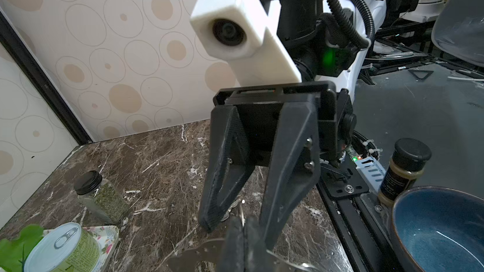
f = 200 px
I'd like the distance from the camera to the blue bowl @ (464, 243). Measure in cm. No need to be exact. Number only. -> 26
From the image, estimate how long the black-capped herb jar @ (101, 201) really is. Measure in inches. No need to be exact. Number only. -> 5
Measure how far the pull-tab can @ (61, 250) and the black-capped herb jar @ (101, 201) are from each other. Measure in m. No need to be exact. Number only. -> 0.08
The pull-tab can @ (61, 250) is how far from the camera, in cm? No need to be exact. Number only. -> 30
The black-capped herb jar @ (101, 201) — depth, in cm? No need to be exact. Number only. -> 37
